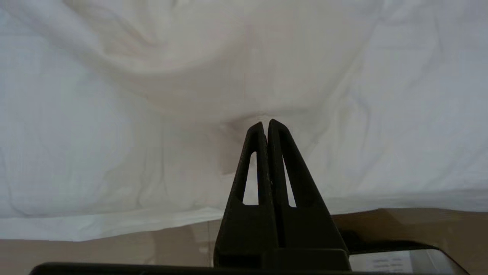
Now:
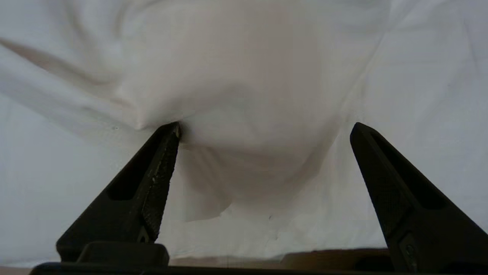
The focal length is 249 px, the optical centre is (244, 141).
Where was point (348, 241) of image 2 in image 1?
[339, 191]
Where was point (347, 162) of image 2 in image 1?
[343, 125]
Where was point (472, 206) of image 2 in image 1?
[431, 164]
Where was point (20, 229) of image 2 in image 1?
[53, 178]
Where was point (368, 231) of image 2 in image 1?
[355, 183]
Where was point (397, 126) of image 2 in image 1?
[382, 98]
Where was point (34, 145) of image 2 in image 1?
[71, 100]
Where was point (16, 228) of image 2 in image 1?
[50, 177]
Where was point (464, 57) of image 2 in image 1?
[432, 48]
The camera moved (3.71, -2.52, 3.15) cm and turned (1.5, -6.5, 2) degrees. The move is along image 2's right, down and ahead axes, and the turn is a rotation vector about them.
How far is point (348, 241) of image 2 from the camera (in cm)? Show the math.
Match in image 1: (339, 191)
Lens distortion: small
Corrected for the turn = (339, 191) rotated by (-1.5, 6.5, -2) degrees = (376, 197)
Disparity in y = 197 - 241 = -44 px
Pixels from centre = 197 - 141 = 56 px
Depth = (focal length × move down - pixels from centre × move ahead) / disparity = (249 × (-2.52) - 56 × 3.15) / (-44) = (-627.48 - 176.4) / (-44) = -803.88 / (-44) = 18.3 cm
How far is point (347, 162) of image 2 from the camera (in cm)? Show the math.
Match in image 1: (343, 125)
Lens distortion: small
Corrected for the turn = (343, 125) rotated by (-1.5, 6.5, -2) degrees = (377, 127)
Disparity in y = 127 - 162 = -35 px
Pixels from centre = 127 - 141 = -14 px
Depth = (focal length × move down - pixels from centre × move ahead) / disparity = (249 × (-2.52) - (-14) × 3.15) / (-35) = (-627.48 - (-44.1)) / (-35) = -583.38 / (-35) = 16.7 cm
